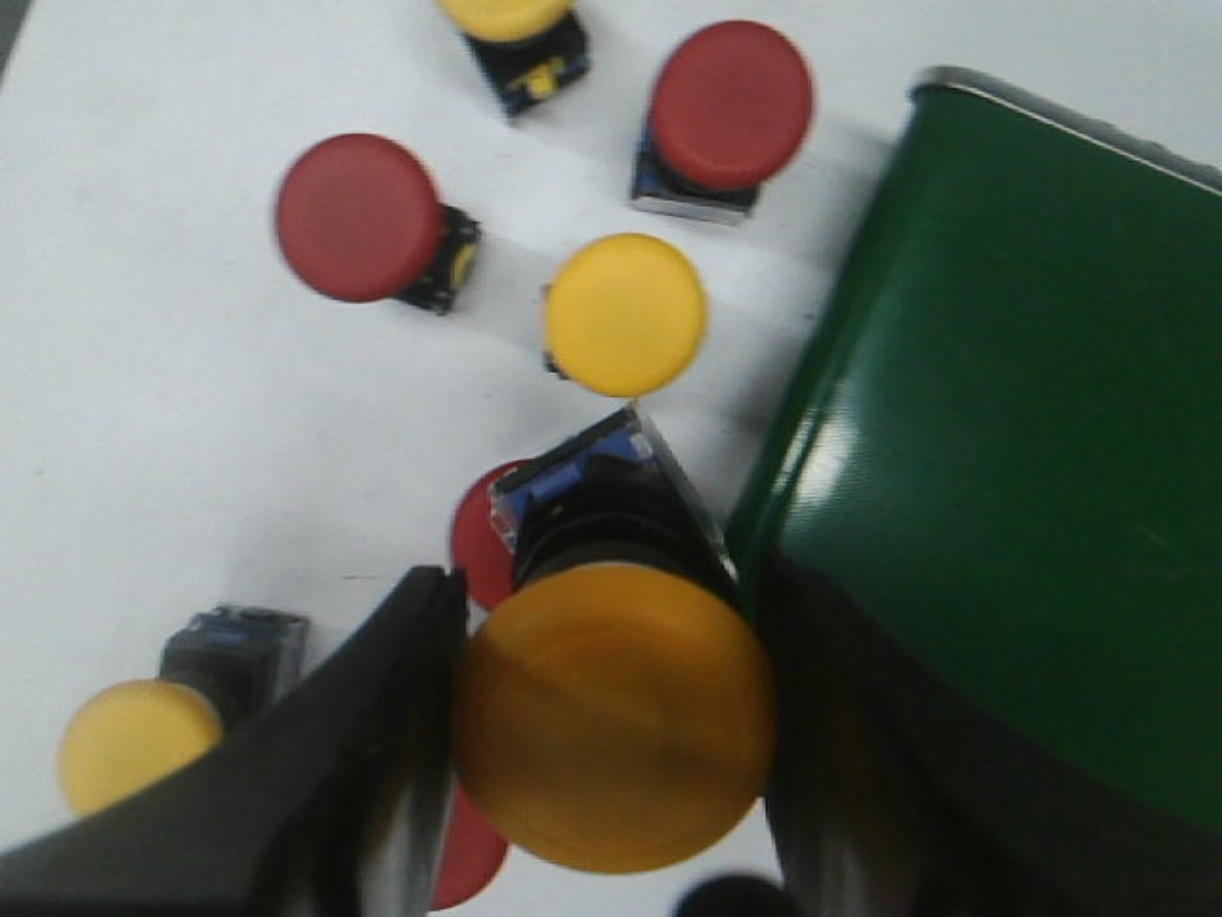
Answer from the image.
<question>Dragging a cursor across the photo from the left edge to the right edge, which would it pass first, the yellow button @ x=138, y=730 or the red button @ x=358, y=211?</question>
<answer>The yellow button</answer>
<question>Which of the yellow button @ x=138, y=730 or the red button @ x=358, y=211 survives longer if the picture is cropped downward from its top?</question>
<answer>The yellow button</answer>
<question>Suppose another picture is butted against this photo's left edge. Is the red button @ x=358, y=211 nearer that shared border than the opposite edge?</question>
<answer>Yes</answer>
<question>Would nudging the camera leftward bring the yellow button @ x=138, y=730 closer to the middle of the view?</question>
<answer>Yes</answer>
